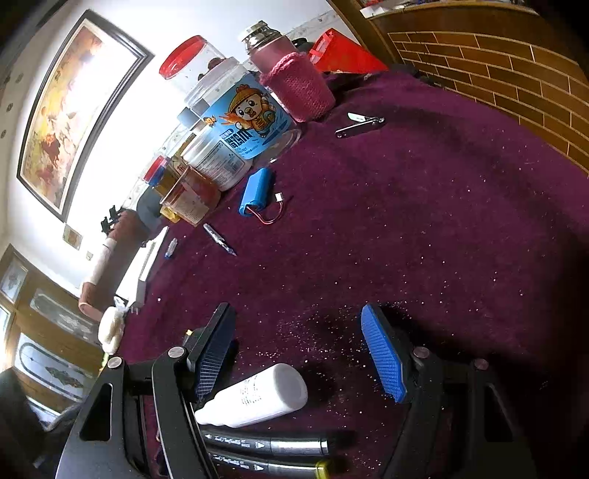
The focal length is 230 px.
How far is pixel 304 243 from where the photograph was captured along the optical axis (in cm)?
18.6

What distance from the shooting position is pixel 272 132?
0.279 m

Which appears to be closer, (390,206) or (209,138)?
(390,206)

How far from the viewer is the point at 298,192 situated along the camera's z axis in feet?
0.754

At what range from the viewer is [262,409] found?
98mm

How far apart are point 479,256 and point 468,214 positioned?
0.095 ft

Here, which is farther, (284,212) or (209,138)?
(209,138)

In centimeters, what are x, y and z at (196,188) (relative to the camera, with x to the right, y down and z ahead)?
(-16.4, -10.0, 33.9)

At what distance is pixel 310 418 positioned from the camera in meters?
0.105

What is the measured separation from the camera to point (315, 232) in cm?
18.4

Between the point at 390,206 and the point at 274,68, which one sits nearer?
the point at 390,206

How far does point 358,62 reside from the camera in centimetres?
66.7

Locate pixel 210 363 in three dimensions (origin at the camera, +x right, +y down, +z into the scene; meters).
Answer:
(-0.035, 0.047, 0.080)

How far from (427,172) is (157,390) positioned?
0.645ft

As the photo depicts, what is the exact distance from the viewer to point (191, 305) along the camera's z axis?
0.251m

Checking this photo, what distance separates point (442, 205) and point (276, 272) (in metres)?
0.138

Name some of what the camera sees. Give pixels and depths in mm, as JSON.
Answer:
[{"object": "pink-sleeved flask", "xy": [295, 85], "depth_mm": 257}, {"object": "white bottle", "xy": [258, 396], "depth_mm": 102}, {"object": "silver pen", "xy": [219, 240], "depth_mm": 275}, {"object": "blue battery pack", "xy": [256, 192], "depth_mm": 255}, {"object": "large blue-labelled tub", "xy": [243, 133], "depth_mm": 270}]

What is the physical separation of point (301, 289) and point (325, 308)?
0.027 metres
